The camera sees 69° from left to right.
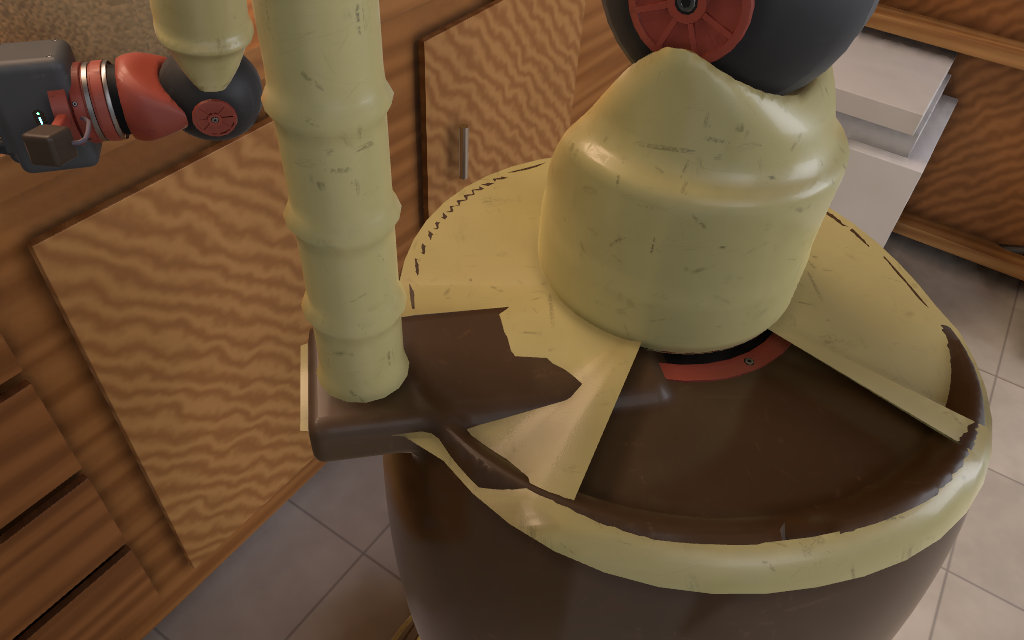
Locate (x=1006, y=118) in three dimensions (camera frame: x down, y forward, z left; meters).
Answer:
(-0.492, 1.812, -1.208)

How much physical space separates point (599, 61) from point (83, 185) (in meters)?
1.203

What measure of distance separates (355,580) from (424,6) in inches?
37.53

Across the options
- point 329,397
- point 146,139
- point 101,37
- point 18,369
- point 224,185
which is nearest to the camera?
point 329,397

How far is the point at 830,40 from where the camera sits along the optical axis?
31.2 centimetres

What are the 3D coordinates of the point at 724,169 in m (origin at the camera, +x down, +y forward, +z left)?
(-0.069, 0.342, -0.098)

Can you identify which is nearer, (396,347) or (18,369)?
(396,347)

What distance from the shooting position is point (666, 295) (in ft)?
1.262

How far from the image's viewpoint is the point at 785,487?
0.365m

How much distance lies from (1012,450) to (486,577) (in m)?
1.645

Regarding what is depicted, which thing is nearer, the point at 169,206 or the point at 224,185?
the point at 169,206

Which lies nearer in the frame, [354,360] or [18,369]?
[354,360]

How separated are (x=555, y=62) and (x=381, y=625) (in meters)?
1.083

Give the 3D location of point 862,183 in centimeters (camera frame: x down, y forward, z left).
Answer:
(-30.8, 167.3, -79.1)

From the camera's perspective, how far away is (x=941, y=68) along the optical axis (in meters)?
1.709

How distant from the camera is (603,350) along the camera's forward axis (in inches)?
16.16

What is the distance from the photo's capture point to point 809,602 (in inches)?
13.35

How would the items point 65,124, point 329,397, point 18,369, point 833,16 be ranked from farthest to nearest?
point 18,369 → point 65,124 → point 329,397 → point 833,16

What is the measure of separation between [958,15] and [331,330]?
1.945 m

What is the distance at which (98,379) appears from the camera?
0.849 metres

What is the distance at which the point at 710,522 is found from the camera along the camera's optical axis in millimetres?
337

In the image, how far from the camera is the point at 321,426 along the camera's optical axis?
0.368 m

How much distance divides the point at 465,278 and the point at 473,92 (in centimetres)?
87.0
